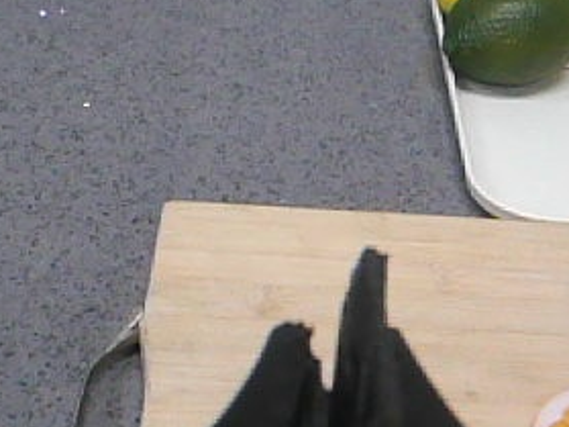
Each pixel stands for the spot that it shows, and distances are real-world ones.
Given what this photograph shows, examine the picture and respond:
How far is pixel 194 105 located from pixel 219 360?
0.644ft

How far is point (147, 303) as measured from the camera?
39.8 cm

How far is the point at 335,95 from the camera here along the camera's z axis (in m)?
0.558

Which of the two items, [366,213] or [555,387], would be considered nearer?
[555,387]

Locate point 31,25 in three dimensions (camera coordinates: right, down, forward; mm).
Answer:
(-146, -109, 589)

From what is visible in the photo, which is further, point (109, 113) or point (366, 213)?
point (109, 113)

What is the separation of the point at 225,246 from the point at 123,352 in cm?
6.2

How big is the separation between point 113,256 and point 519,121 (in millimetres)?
240

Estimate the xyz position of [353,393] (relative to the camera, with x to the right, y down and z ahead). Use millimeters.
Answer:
(8, 20, 112)

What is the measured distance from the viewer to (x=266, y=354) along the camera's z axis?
0.117 meters

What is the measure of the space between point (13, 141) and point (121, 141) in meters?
0.051

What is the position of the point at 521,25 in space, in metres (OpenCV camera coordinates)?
(0.129, -0.102, 0.535)

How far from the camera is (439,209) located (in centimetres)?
48.3

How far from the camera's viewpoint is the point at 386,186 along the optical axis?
1.620ft

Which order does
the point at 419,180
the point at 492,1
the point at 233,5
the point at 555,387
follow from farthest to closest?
the point at 233,5 → the point at 492,1 → the point at 419,180 → the point at 555,387

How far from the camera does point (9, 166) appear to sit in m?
0.485

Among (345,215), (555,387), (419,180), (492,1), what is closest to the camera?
(555,387)

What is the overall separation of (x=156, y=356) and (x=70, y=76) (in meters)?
0.224

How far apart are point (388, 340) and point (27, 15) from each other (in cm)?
52.8

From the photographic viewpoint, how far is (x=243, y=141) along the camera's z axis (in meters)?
0.514

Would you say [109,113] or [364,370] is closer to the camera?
[364,370]

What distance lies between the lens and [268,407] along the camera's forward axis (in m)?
0.101

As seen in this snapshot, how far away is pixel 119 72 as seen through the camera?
1.826ft
